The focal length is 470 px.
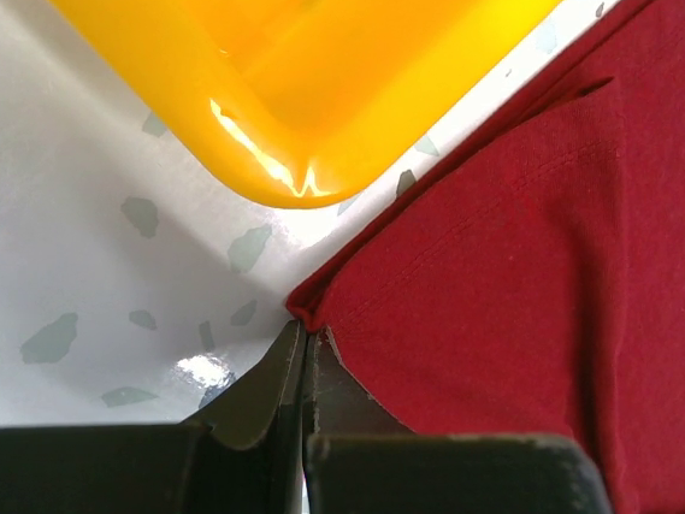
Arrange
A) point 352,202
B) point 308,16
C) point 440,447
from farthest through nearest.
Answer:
point 352,202, point 308,16, point 440,447

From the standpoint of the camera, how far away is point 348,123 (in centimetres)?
7.1

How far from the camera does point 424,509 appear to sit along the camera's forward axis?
0.099ft

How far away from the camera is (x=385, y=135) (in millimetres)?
74

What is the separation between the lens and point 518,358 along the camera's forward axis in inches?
8.04

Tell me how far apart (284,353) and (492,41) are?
0.261 feet

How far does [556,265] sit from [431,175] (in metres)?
0.074

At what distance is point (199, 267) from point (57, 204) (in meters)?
0.039

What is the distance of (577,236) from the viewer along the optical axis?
7.38 inches

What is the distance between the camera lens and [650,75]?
0.187 metres

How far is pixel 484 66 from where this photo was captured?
0.257 ft

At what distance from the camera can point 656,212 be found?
220 mm

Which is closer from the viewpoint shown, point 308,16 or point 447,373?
point 308,16

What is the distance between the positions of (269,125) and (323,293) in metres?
0.092

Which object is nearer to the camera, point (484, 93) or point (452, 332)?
point (484, 93)

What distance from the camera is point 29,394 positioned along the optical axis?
0.404 feet

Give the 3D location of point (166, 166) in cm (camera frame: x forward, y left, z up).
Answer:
(12.0, 4.5, 2.3)

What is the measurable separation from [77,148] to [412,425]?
15.3 centimetres

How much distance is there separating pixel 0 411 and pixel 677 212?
11.07 inches

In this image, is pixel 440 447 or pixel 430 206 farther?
pixel 430 206

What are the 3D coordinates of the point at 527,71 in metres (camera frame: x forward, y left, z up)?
(0.161, -0.064, 0.064)

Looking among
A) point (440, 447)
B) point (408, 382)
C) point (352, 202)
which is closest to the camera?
point (440, 447)

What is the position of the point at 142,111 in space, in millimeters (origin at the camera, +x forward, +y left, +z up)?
(113, 49, 36)
